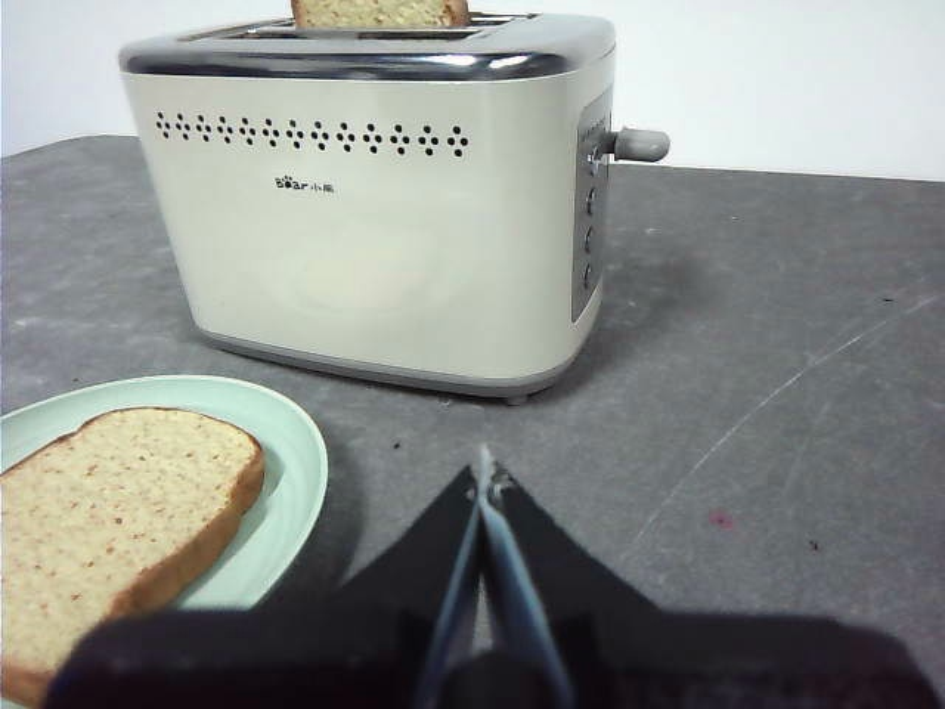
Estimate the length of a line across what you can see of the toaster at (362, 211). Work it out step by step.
True span ≈ 24.3 cm
Edges: (163, 217), (606, 204)
Apparent span = sqrt((606 - 163)^2 + (217 - 204)^2) = 443 px
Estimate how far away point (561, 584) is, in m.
0.086
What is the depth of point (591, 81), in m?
0.305
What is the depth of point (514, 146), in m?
0.289
